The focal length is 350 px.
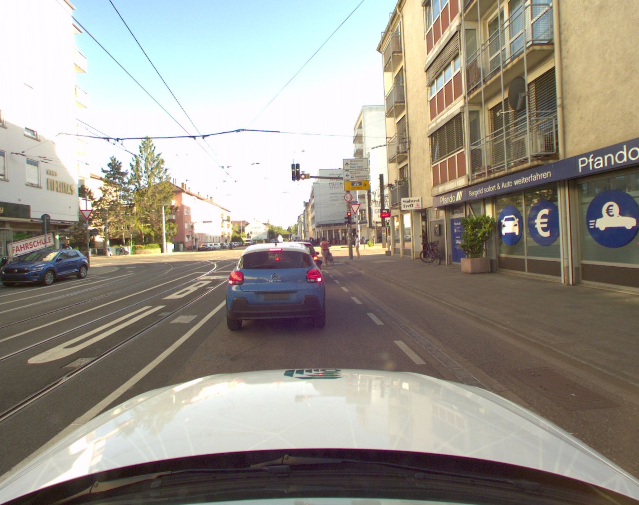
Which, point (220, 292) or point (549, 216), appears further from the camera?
point (220, 292)

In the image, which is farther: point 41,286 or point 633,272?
point 41,286

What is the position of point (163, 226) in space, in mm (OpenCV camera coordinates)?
(-26925, -4422, 58678)

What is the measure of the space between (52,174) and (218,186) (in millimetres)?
29759

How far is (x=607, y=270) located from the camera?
25.0 feet

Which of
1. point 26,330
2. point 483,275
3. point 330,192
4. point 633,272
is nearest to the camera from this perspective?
point 26,330

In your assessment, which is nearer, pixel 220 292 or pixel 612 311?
pixel 612 311

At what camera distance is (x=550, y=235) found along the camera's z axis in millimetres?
9184

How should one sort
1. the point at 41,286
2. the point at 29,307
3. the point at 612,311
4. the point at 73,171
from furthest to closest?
the point at 73,171 → the point at 41,286 → the point at 29,307 → the point at 612,311

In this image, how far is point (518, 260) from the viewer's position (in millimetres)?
10585

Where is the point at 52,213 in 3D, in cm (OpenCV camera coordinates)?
(-1664, -239, 2093)

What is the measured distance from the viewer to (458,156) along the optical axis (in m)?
12.4

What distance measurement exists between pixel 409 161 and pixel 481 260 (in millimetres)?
9033

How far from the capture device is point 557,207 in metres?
8.82

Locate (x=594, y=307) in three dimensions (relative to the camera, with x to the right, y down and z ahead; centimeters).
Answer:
(468, 90, 616)

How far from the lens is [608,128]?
23.8 feet

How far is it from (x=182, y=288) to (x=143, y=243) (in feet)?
181

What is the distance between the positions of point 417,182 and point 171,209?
180 ft

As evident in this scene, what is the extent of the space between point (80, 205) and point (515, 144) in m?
27.9

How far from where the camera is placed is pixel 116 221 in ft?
184

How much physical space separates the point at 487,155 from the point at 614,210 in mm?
4821

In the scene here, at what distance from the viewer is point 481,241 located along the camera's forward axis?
11518 mm

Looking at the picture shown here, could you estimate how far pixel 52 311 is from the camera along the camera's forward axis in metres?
8.20
